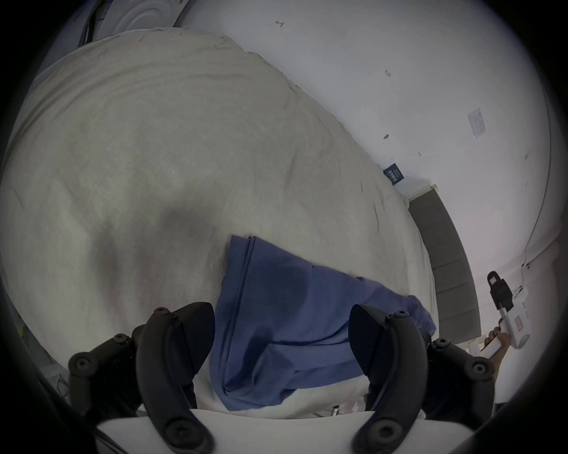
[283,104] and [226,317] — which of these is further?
[283,104]

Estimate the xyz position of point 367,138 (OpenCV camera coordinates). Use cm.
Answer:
(55.6, -59.6, 93.6)

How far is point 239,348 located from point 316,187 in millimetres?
255

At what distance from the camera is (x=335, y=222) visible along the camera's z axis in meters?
0.28

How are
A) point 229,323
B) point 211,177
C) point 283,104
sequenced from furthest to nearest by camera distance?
point 283,104
point 211,177
point 229,323

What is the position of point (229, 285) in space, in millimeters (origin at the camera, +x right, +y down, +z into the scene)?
(-46, 48, 131)

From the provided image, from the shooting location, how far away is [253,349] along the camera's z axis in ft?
0.38

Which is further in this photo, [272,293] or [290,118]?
[290,118]

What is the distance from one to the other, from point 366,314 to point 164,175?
0.20m

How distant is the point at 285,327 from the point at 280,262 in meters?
0.07

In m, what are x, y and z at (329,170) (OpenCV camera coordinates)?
(0.096, -0.123, 0.341)

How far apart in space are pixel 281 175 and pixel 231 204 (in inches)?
3.84

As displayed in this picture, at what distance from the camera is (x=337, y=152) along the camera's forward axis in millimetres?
439

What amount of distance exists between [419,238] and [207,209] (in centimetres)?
117.3

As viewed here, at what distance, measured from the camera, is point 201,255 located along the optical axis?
12.8cm

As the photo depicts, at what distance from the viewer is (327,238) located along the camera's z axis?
24.4cm

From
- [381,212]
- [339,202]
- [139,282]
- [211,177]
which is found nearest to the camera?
[139,282]

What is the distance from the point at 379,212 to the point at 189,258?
1.734 feet

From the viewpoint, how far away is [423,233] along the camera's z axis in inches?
35.78

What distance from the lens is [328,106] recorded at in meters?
0.83

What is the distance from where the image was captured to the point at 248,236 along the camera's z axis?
0.537 feet

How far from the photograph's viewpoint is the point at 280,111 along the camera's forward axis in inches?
12.92

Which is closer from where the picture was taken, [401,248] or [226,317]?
[226,317]
